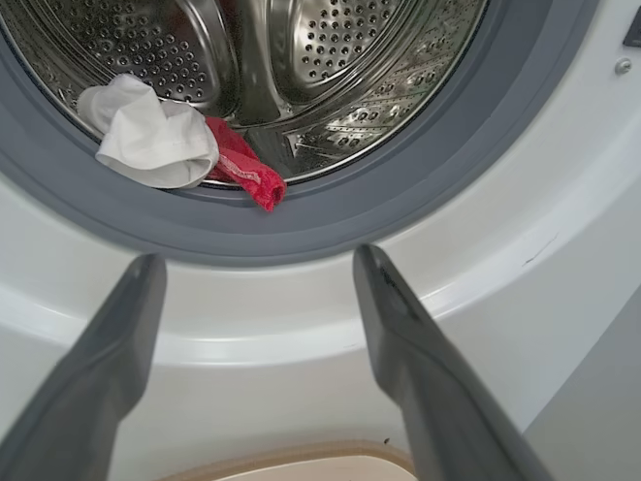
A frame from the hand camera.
required jaw opening for the white cloth @ (159, 144) (centimeters) ... 5.1
range to the red garment @ (240, 169) (centimeters) ... 31.6
the white cloth @ (159, 144) distance to camera (centimeters) ... 29.7
